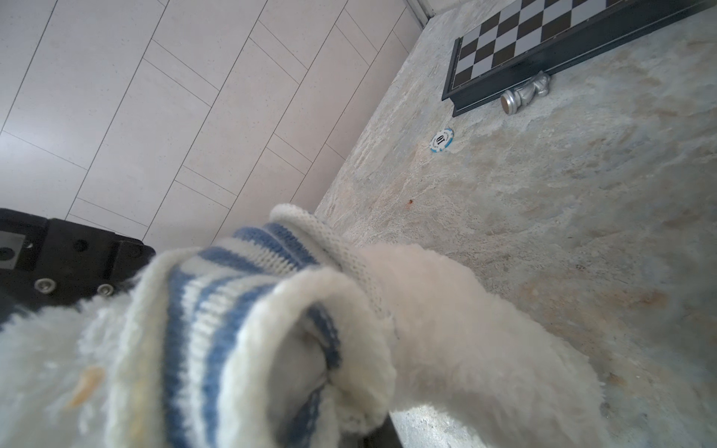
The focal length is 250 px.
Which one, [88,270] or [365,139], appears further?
[365,139]

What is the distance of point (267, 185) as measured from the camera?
2.160 ft

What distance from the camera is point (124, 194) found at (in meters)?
0.549

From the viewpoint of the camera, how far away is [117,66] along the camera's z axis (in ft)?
1.565

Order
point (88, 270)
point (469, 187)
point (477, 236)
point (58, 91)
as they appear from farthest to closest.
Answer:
1. point (58, 91)
2. point (469, 187)
3. point (477, 236)
4. point (88, 270)

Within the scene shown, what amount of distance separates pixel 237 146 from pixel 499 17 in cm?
54.4

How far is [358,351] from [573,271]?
0.860 ft

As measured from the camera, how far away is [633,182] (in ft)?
0.723

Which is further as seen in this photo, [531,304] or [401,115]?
[401,115]

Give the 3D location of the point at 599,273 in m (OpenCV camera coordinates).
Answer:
(0.215, 0.025, 0.213)

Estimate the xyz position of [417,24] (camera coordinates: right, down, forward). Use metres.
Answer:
(0.185, -0.522, 0.648)

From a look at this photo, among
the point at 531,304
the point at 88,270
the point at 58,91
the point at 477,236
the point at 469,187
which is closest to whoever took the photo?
the point at 88,270

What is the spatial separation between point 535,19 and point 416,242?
0.302 metres

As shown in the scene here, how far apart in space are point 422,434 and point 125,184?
693 mm

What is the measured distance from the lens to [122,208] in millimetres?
557

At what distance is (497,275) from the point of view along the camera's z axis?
0.892 feet

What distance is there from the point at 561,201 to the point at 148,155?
716 millimetres

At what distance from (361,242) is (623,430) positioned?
35.6 cm

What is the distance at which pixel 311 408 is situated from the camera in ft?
0.202

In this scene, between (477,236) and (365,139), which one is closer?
(477,236)

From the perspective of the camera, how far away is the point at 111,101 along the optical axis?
0.491 m

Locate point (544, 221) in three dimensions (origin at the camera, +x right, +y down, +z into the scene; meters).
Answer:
(0.205, -0.019, 0.259)

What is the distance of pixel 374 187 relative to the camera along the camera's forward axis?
50.2 cm
